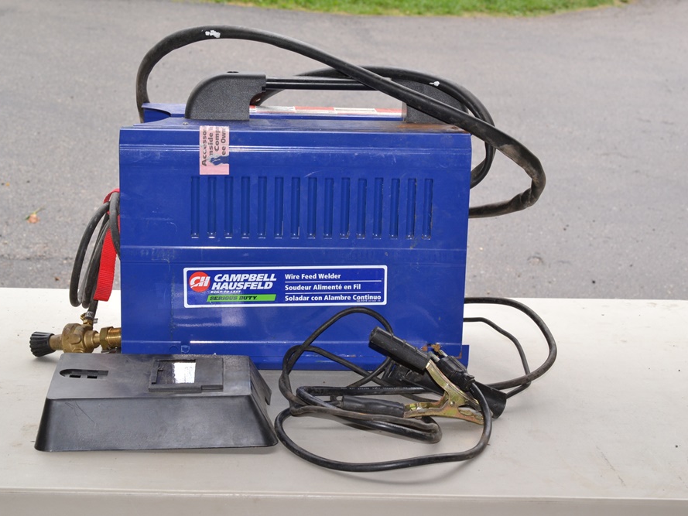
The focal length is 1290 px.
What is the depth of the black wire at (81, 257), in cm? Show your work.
Edge pixels: (100, 206), (71, 305)
Real size ≈ 14.1 cm
Size in the image = √((100 - 71)² + (305 - 206)²) = 103 px
Distance from the camera = focal length · real size / size in the image = 1290 · 14.1 / 103 = 176.6 cm
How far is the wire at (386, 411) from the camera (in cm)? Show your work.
Edge pixels: (274, 418), (492, 418)
Real size ≈ 25.7 cm
Size in the image = 492 - 274 = 218 px
Distance from the camera = focal length · real size / size in the image = 1290 · 25.7 / 218 = 152.1 cm
